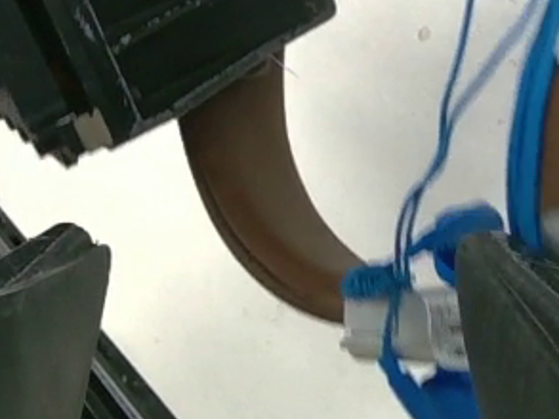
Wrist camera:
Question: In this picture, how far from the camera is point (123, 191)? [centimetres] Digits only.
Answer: 50.6

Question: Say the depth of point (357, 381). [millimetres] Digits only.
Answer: 383

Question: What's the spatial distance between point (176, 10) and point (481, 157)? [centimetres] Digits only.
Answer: 18.0

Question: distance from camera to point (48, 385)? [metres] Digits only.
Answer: 0.118

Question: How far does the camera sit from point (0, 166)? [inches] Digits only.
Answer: 23.6

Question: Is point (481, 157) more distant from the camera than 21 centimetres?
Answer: Yep.

